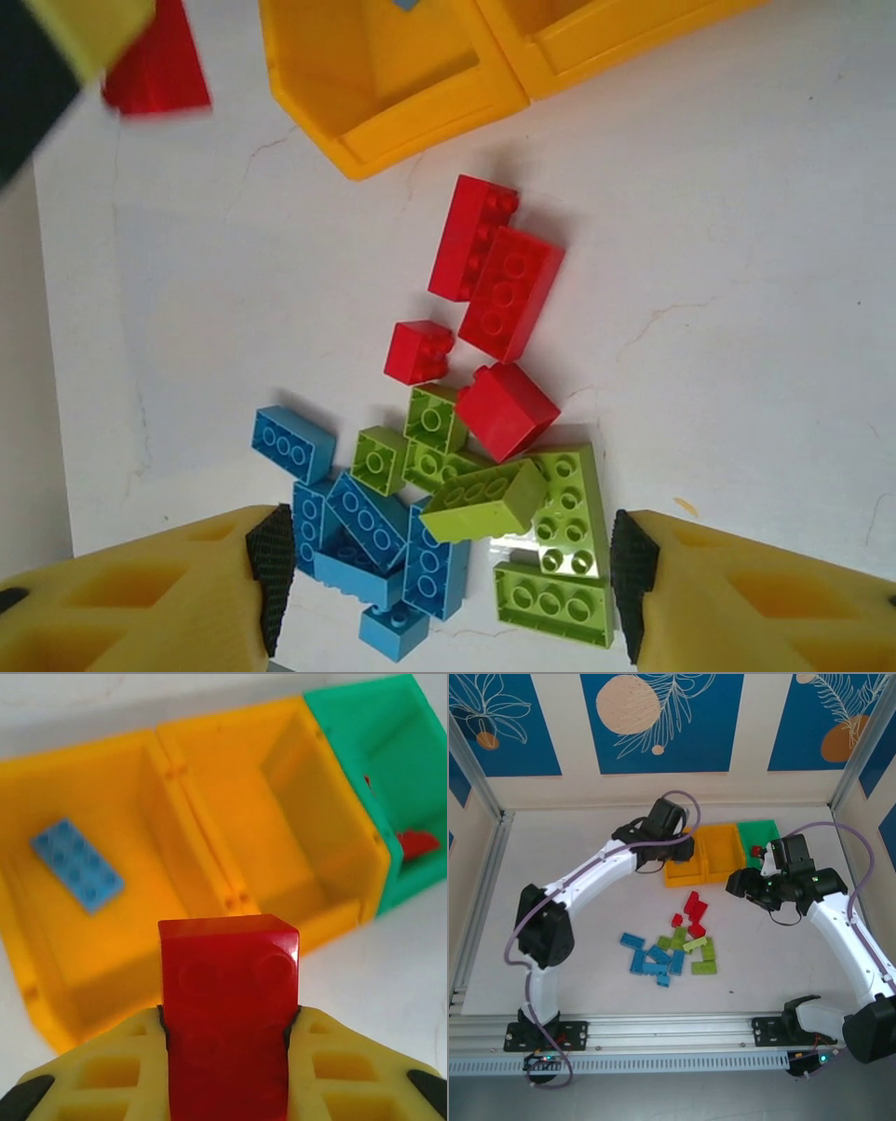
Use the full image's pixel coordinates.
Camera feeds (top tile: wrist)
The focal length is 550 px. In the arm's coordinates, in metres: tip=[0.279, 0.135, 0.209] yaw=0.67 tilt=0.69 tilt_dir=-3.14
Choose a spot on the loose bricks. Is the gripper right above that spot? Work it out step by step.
Loose bricks: pixel (483, 500)
Going straight down, the gripper lands at: (683, 385)
Error right in the image ≈ -0.084 m
Error up in the image ≈ -0.060 m
Image right, in the arm's axes = (cos(yaw), sin(yaw)) = (cos(0.67), sin(0.67)) = (0.784, 0.621)
Image up, in the arm's axes = (-sin(yaw), cos(yaw)) = (-0.621, 0.784)
Move = error right × image right + error up × image up = -0.084 × (0.784, 0.621) + (-0.060) × (-0.621, 0.784) = (-0.029, -0.099) m
Target = tip + move = (0.279, 0.135) + (-0.029, -0.099) = (0.250, 0.036) m
Length of the move = √((-0.029)² + (-0.099)²) = 0.103 m
Lined up (within 0.02 m)? 0.103 ≥ 0.02, so no
